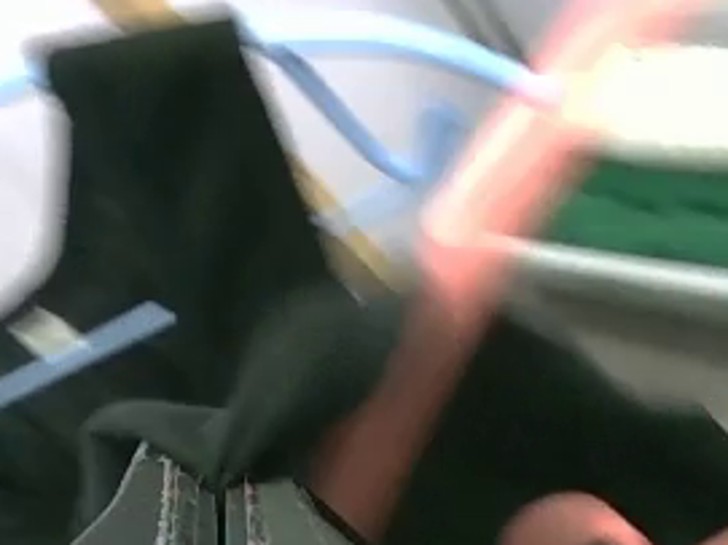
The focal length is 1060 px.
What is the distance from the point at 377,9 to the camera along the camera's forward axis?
92.9 cm

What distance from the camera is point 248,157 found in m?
0.305

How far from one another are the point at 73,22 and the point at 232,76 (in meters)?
0.496

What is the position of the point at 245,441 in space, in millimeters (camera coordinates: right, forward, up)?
(-15, 130, -21)

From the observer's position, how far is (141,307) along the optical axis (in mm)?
366

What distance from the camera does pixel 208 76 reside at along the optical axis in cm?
28.8

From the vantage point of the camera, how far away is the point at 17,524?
0.459m

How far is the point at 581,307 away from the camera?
2.800 ft

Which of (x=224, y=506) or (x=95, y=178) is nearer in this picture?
(x=224, y=506)

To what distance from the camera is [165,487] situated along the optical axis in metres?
0.111

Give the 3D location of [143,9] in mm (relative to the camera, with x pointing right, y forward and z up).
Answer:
(-92, 435, 109)

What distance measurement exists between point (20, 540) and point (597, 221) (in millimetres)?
479

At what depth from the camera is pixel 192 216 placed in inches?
12.71

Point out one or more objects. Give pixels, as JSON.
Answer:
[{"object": "pink hanger", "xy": [455, 299]}]

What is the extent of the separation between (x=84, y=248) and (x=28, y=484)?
0.145 m

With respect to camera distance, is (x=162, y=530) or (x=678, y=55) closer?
(x=162, y=530)

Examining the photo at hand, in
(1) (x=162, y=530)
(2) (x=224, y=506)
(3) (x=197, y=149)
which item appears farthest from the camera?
(3) (x=197, y=149)

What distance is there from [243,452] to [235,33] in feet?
0.581
